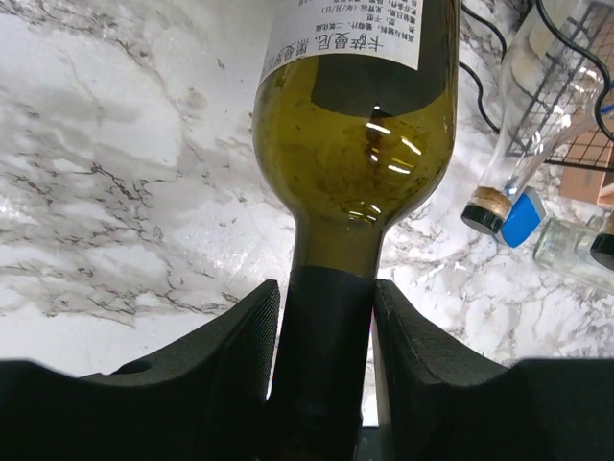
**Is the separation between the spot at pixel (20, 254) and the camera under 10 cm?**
no

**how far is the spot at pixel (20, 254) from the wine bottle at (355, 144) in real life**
20.1 cm

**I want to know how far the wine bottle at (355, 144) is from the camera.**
12.3 cm

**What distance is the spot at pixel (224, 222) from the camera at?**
27.4 cm

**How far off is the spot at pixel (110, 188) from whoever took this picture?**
24.0 cm

